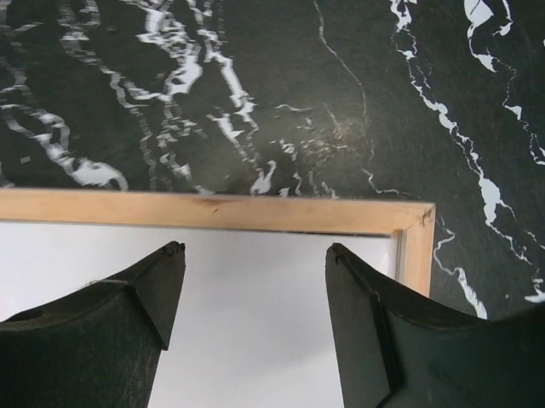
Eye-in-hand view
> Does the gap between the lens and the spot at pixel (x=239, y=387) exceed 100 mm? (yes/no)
yes
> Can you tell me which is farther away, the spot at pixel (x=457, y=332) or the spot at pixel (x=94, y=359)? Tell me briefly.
The spot at pixel (x=94, y=359).
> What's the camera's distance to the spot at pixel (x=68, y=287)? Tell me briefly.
I'd say 228 mm.
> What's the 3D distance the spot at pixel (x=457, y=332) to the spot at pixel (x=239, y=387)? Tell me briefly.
215 mm or so.
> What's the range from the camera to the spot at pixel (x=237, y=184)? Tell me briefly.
Looks like 223 mm.
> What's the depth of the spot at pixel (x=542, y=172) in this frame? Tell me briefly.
219 mm, roughly.
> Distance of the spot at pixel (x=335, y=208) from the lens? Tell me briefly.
Somewhere near 206 mm.
